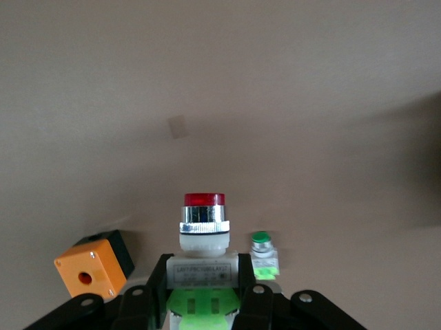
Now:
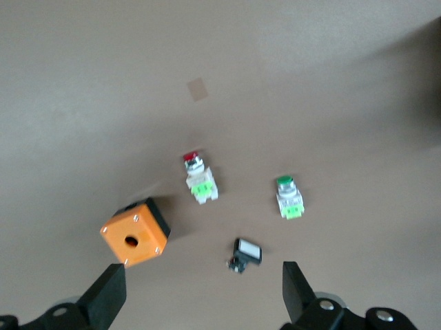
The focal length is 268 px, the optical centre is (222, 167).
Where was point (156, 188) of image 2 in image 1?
[124, 222]
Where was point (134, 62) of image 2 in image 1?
[115, 90]
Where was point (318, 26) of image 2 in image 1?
[315, 78]
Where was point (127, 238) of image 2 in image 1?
[81, 274]
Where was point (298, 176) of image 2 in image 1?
[278, 234]
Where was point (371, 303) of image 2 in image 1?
out of view
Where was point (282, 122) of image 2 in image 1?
[265, 173]
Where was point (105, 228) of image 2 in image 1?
[59, 260]
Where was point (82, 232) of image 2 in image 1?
[43, 254]
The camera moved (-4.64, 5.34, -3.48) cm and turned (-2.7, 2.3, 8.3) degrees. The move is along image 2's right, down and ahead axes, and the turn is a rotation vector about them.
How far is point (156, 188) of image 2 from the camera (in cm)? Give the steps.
In image 1: (124, 222)
Lens distortion: small
Corrected for the turn = (124, 222) rotated by (2.7, -2.3, -8.3) degrees = (121, 224)
Parallax in y = 224 - 188 = 36 px
Pixels from centre = 224 - 167 = 57 px
Depth = (focal length * move down - pixels from centre * move ahead) / parallax = (268 * 5.34 - 57 * (-3.48)) / 36 = (1431.12 - (-198.36)) / 36 = 1629.48 / 36 = 45.3 cm
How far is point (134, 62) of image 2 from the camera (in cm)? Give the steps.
In image 1: (115, 90)
Lens distortion: small
Corrected for the turn = (115, 90) rotated by (2.7, -2.3, -8.3) degrees = (89, 92)
Parallax in x = 89 - 134 = -45 px
Pixels from centre = 89 - 222 = -133 px
Depth = (focal length * move right - pixels from centre * move ahead) / parallax = (268 * (-4.64) - (-133) * (-3.48)) / (-45) = (-1243.52 - 462.84) / (-45) = -1706.36 / (-45) = 37.9 cm
